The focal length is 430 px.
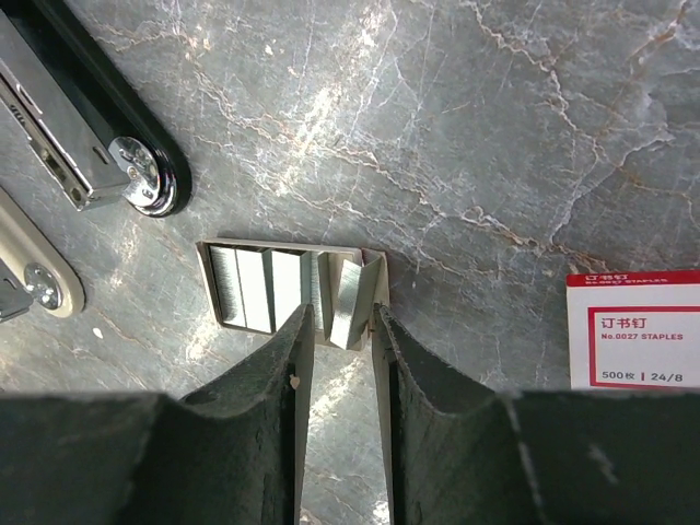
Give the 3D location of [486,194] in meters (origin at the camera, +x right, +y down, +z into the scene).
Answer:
(0.042, -0.021, 0.130)

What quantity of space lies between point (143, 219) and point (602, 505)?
20.3 cm

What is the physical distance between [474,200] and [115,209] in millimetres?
164

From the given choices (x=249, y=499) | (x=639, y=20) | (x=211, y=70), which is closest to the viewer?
(x=249, y=499)

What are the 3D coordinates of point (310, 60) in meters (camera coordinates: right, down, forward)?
(-0.012, -0.065, 0.136)

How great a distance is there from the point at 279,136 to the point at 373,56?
0.043 metres

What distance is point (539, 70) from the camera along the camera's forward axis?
0.369 feet

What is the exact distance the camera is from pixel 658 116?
10.6 cm

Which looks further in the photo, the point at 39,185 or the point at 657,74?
the point at 39,185

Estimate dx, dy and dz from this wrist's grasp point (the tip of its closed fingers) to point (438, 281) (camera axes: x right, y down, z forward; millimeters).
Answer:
(33, -12, -2)

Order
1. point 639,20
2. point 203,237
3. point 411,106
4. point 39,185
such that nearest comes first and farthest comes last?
point 639,20, point 411,106, point 203,237, point 39,185

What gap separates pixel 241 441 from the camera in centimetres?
4.8

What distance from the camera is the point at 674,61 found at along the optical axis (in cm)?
10.1

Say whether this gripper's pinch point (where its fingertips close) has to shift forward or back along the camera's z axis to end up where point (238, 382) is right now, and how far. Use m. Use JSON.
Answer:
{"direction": "back", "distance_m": 0.066}

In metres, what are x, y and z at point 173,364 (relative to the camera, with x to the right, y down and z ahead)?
(-0.094, 0.054, 0.228)

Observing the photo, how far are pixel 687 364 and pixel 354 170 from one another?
0.366 feet

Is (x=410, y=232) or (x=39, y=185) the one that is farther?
(x=39, y=185)

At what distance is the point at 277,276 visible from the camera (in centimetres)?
16.6

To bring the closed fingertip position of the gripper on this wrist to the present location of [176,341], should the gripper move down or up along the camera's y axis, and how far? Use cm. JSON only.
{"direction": "down", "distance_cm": 2.2}

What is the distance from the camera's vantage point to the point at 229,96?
0.153 metres

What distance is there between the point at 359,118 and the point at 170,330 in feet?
0.487

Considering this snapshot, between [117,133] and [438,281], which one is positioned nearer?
[438,281]

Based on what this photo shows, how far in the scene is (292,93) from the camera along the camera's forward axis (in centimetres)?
14.3

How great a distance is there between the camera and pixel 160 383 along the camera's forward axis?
0.240 metres

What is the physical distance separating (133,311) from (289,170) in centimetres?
12.9

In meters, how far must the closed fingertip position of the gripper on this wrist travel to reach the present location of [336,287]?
0.015

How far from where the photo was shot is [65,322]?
257mm
